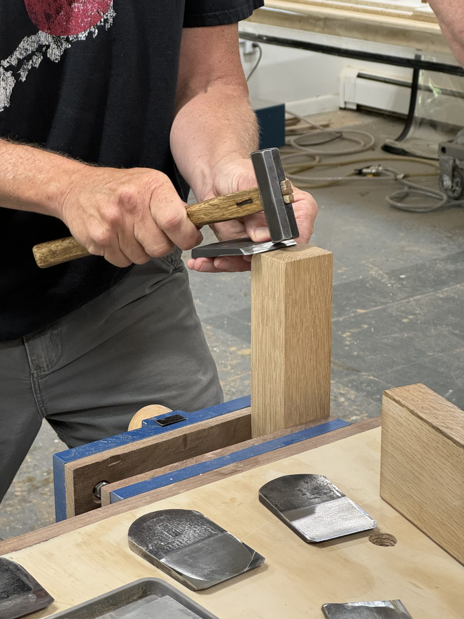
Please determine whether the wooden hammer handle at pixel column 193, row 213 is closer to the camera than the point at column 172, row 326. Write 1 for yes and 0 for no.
1

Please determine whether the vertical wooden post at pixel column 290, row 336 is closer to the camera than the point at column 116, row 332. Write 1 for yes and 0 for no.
1

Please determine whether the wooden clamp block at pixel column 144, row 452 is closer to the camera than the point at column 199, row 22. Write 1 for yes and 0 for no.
1

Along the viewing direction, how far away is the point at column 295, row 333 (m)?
1.001 m

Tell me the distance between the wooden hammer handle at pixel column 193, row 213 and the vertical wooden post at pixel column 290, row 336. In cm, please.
14.9 cm

